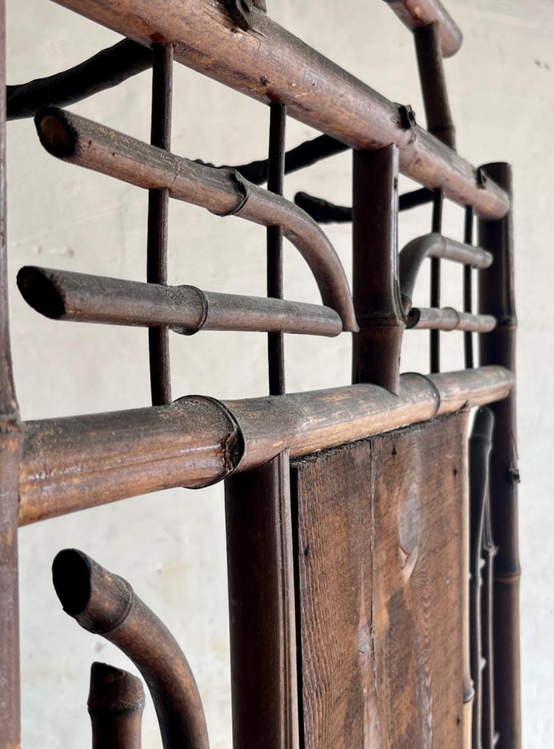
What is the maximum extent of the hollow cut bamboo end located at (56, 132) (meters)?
0.025

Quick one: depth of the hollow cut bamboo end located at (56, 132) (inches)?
19.6

